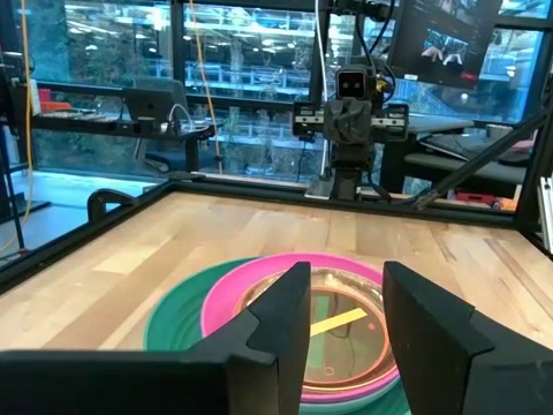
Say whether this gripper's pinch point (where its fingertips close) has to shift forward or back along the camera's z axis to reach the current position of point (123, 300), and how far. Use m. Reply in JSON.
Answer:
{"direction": "forward", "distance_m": 0.312}

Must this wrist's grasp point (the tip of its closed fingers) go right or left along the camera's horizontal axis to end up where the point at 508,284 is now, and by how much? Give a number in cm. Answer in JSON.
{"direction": "right", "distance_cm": 30.2}

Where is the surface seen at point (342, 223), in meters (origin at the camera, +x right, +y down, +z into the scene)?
(0.123, 0.028, 0.676)

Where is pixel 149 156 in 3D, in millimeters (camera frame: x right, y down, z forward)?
(-966, -393, 2962)

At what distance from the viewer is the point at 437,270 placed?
518mm

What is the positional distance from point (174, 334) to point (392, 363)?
180mm

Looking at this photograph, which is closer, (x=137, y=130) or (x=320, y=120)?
(x=320, y=120)

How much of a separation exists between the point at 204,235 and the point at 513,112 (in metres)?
3.217

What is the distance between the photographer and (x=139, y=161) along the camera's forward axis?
308.0 cm

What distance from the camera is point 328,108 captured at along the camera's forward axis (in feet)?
1.821

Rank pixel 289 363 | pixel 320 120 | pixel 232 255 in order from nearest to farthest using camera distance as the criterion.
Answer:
1. pixel 289 363
2. pixel 232 255
3. pixel 320 120

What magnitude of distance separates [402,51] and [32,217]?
2.717 m

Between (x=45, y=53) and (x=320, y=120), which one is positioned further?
(x=45, y=53)

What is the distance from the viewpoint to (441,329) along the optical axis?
65 mm

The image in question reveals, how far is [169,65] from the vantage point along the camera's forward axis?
11.056 feet

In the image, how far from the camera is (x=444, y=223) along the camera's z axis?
703mm

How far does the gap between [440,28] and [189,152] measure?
5.604ft

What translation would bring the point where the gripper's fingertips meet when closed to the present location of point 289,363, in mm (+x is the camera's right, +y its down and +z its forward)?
(-18, 9, -39)

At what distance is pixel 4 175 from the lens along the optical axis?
8.580 ft

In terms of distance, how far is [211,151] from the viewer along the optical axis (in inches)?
100.76

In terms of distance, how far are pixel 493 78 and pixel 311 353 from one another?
10.783 ft

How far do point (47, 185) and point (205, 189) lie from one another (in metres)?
3.173

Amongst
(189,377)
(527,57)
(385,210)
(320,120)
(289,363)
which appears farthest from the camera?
(527,57)

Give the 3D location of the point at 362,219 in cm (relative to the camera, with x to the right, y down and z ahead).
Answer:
(16.3, 2.3, 69.4)

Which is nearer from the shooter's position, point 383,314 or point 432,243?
point 383,314

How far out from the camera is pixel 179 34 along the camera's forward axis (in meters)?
3.267

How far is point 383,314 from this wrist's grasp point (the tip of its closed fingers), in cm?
26.0
